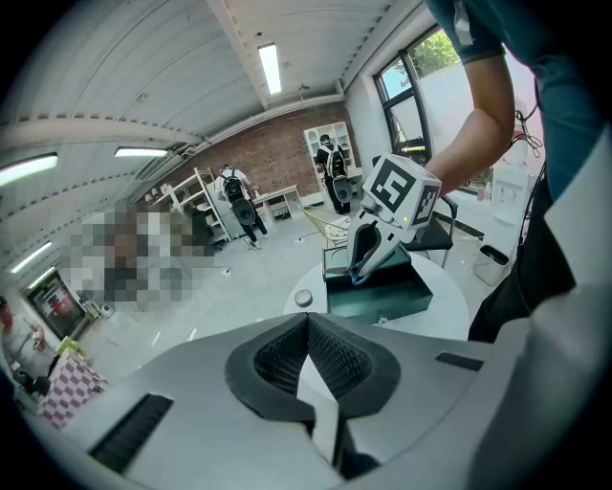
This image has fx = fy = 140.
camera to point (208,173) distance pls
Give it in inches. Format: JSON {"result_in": 189.0}
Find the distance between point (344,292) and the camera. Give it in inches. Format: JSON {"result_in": 23.4}
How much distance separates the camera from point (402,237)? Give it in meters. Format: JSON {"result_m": 0.258}
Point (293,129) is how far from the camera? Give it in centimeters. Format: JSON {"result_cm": 461.9}
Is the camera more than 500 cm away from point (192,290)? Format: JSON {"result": false}
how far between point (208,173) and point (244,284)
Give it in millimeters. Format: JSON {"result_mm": 4972}
